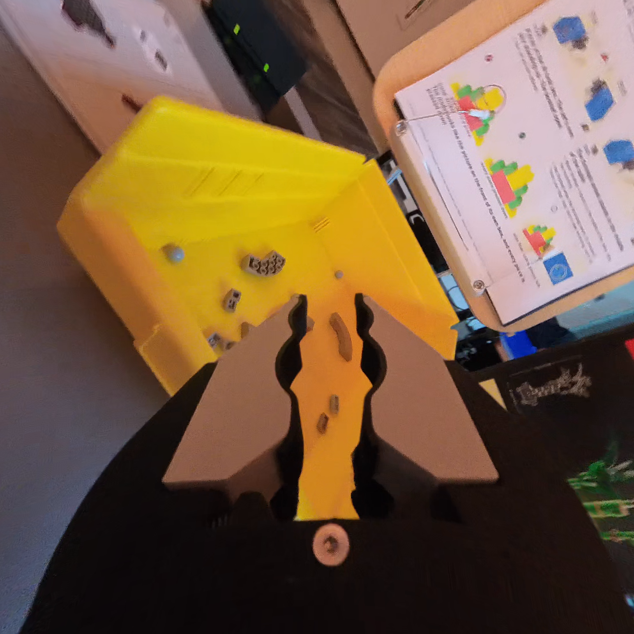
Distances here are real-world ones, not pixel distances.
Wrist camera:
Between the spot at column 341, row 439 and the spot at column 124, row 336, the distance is 18.5cm.
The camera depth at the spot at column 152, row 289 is 14.8cm.
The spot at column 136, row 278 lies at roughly 14.5cm from the camera.
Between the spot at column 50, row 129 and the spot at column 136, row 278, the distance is 13.1cm.
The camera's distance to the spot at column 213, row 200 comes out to 20.4cm.
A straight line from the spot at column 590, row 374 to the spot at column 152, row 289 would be 33.6cm long.
